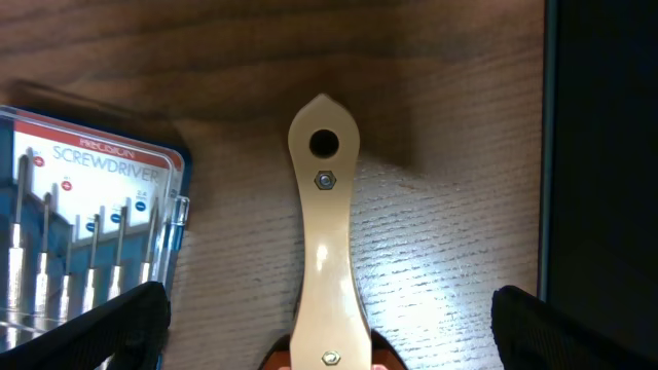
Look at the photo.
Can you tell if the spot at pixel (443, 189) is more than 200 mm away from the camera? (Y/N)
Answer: N
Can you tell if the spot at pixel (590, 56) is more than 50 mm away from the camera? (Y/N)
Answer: Y
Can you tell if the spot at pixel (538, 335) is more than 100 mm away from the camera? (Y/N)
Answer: N
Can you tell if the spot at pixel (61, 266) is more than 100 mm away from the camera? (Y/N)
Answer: Y
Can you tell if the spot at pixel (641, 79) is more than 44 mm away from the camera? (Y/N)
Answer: Y
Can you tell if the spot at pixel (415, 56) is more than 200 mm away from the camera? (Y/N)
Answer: N
